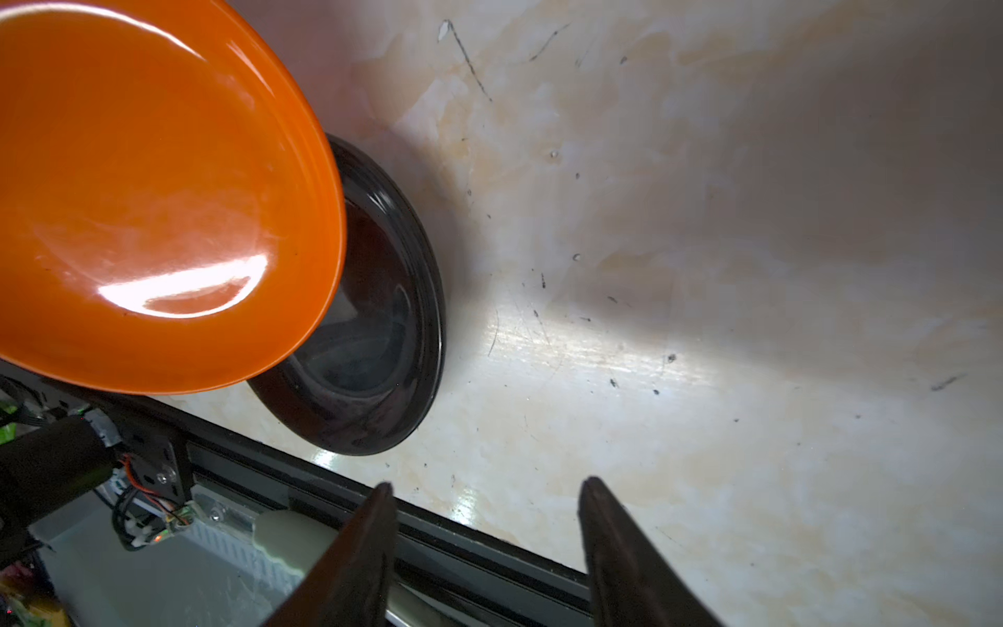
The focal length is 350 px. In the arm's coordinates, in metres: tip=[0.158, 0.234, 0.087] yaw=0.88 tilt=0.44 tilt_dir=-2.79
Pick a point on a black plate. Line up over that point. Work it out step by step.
Black plate: pixel (353, 388)
Spot straight below the gripper: (548, 375)
Error right in the image: about -0.105 m
Error up in the image: about -0.019 m
Image right, in the arm's axes = (cos(yaw), sin(yaw)) = (cos(0.88), sin(0.88)) = (0.637, 0.771)
Image up, in the arm's axes = (-sin(yaw), cos(yaw)) = (-0.771, 0.637)
Move = error right * image right + error up * image up = -0.105 * (0.637, 0.771) + (-0.019) * (-0.771, 0.637) = (-0.052, -0.093) m
Goal = tip + move = (0.158, 0.234) + (-0.052, -0.093) = (0.106, 0.141) m
Distance to move = sqrt((-0.052)^2 + (-0.093)^2) = 0.107 m
Lined up before moving (within 0.02 m)? 0.107 >= 0.02, so no
